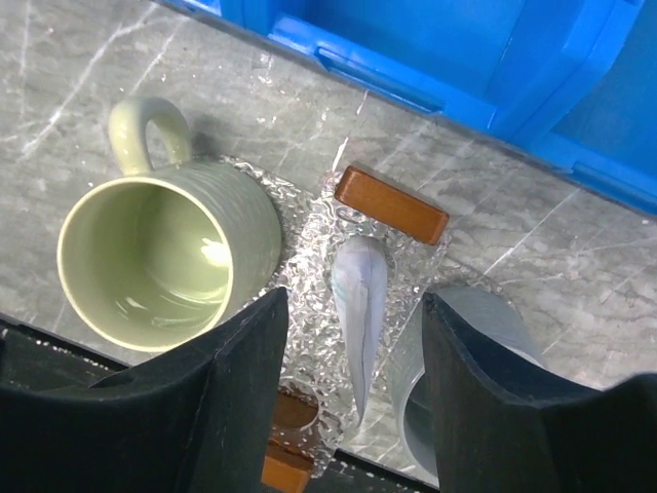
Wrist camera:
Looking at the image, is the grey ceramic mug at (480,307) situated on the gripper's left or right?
right
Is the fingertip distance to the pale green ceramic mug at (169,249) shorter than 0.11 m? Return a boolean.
false
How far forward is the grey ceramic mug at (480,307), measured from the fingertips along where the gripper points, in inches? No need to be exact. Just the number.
3
